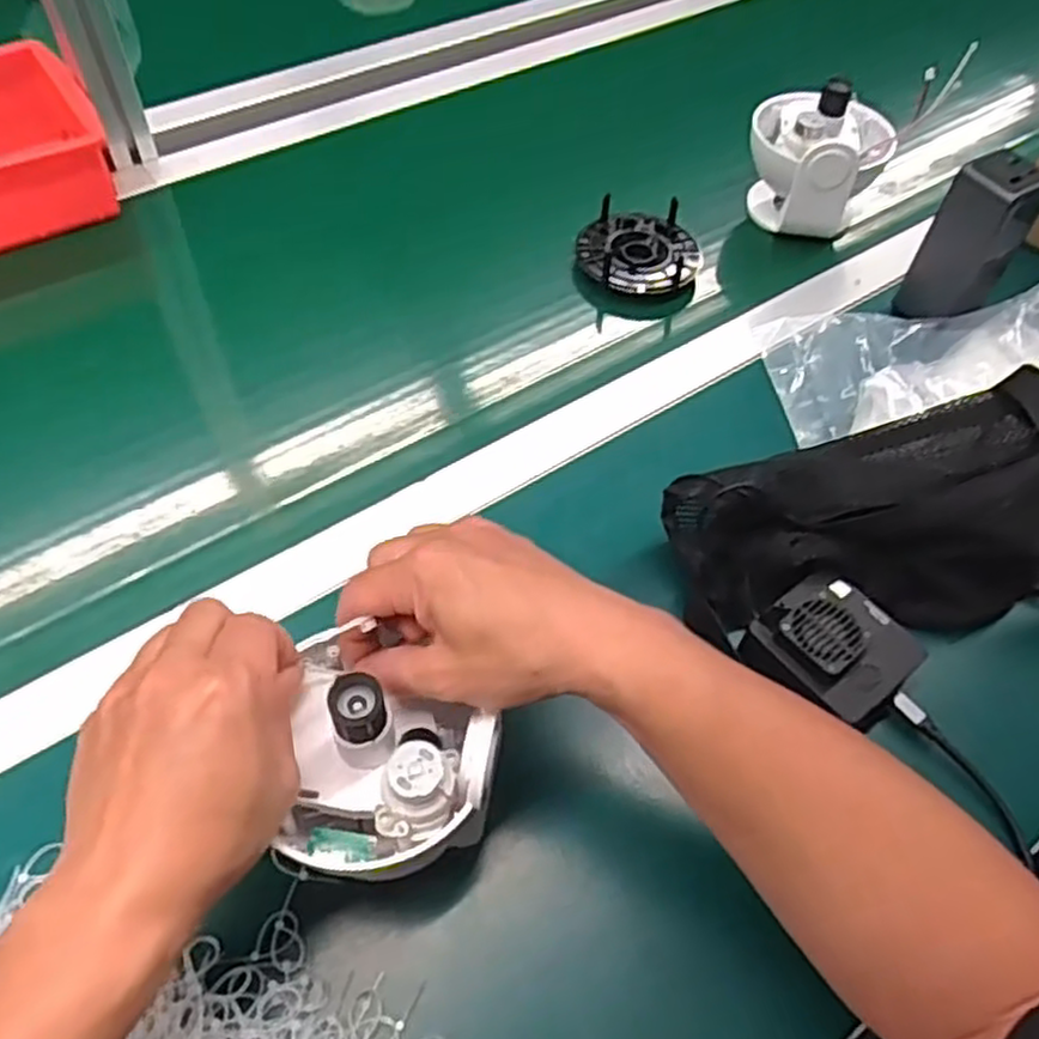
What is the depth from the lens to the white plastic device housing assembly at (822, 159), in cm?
71.3
